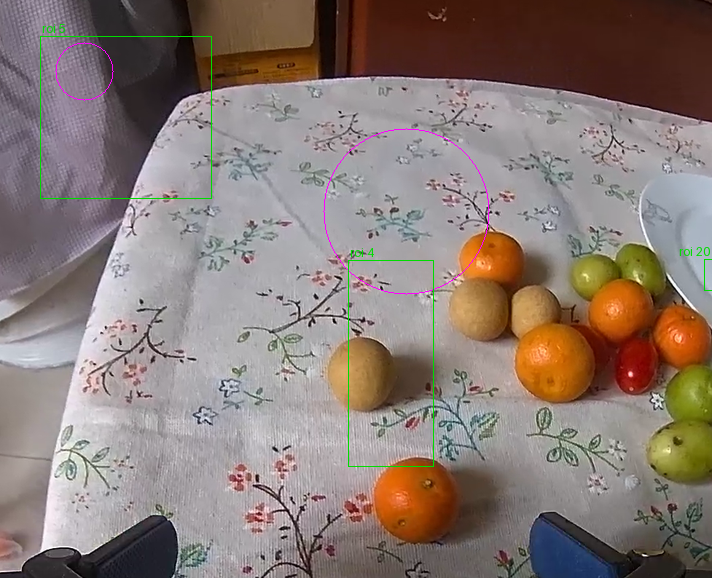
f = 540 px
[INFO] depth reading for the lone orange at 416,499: 16.5 centimeters
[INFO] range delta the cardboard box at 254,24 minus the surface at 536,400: 27.0 centimeters
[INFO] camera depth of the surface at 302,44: 50.8 centimeters
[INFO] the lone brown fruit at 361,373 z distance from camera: 20.4 centimeters
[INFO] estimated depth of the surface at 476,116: 39.6 centimeters
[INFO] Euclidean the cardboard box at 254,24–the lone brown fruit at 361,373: 42.6 centimeters
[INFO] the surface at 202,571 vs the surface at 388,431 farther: the surface at 388,431
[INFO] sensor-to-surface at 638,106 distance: 42.7 centimeters
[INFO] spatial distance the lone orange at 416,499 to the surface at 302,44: 47.2 centimeters
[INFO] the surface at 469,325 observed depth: 23.5 centimeters
